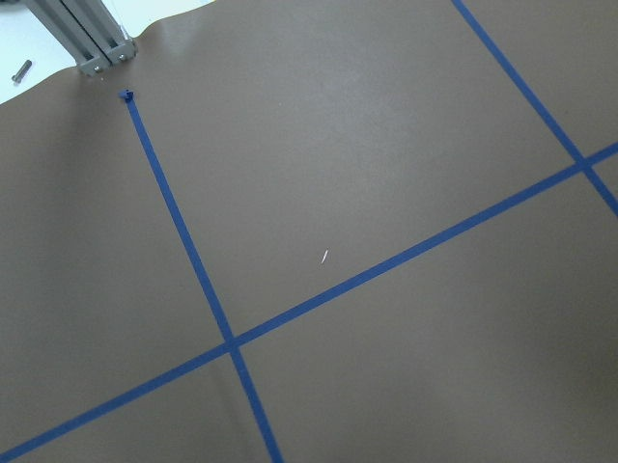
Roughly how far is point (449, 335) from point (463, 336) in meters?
0.013

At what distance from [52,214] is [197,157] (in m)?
0.175

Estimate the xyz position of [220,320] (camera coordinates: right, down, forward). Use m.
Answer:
(-0.089, 0.090, 0.443)

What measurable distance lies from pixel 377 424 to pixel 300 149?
28.7 centimetres

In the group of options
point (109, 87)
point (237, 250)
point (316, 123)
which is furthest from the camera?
point (109, 87)

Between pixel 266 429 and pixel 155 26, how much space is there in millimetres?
489

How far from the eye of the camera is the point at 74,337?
455mm

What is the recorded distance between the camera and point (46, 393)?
1.449ft

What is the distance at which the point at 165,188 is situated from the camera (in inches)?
19.42

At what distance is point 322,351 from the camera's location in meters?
0.424

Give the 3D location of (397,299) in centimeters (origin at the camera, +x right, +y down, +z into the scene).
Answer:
(8.4, 6.7, 42.9)

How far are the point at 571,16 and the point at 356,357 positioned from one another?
44.4 centimetres

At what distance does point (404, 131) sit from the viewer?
0.480m

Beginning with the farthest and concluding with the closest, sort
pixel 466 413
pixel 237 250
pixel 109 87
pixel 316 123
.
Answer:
pixel 109 87
pixel 316 123
pixel 237 250
pixel 466 413

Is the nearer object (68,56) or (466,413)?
(466,413)

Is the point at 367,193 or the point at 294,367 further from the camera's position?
the point at 367,193

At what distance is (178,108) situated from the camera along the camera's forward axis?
0.522 metres

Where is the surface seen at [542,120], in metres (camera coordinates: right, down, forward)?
(0.242, -0.115, 0.466)

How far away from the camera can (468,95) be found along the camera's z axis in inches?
19.07

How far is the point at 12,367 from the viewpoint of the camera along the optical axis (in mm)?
453

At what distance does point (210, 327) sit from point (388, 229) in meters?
0.203

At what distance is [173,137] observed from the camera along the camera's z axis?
51.1cm

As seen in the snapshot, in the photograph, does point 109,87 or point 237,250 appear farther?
point 109,87
